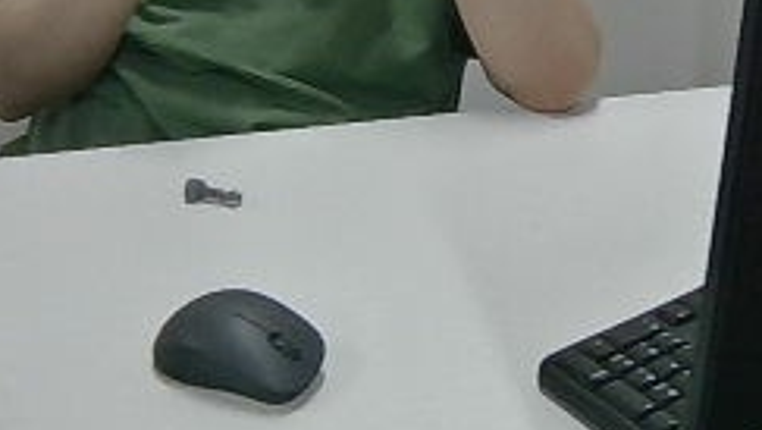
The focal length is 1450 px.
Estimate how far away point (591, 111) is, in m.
1.219
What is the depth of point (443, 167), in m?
1.117
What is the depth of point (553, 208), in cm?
106.4
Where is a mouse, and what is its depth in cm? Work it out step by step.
Position in the image: (233, 340)
Endpoints: (165, 324), (320, 363)
Apparent span = √((320 - 165)² + (363 - 324)²) = 160 px
Real span ≈ 9.7 cm
Distance = focal length × real span / apparent span = 1450 × 9.7 / 160 = 87.9 cm
